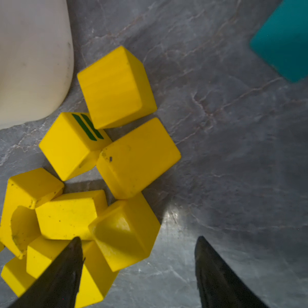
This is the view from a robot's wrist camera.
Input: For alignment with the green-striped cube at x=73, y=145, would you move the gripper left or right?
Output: That's left.
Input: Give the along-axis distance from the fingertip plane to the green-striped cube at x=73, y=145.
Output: I'd say 2.8 cm.
